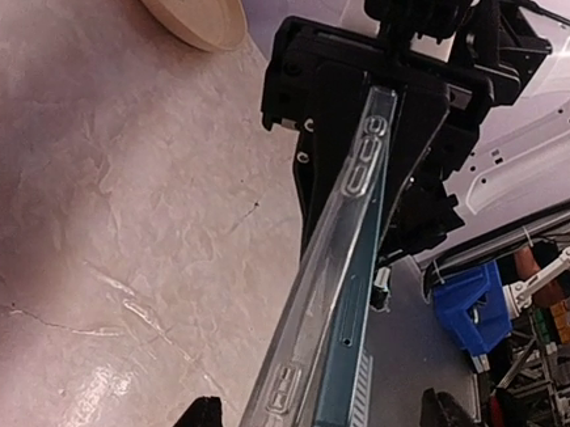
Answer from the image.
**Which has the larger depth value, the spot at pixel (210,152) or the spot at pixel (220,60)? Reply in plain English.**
Of the spot at pixel (210,152) and the spot at pixel (220,60), the more distant from the viewpoint is the spot at pixel (220,60).

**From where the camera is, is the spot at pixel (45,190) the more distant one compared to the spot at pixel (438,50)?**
yes

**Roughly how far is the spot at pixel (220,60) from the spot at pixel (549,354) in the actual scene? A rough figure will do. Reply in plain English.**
A straight line from the spot at pixel (220,60) to the spot at pixel (549,354) would be 3.94 metres long.

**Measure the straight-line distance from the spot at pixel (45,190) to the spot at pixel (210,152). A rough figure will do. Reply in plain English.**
The straight-line distance between the spot at pixel (45,190) and the spot at pixel (210,152) is 0.18 metres.

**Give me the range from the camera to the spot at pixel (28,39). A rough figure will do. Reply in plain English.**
The photo places the spot at pixel (28,39) at a depth of 0.26 metres.

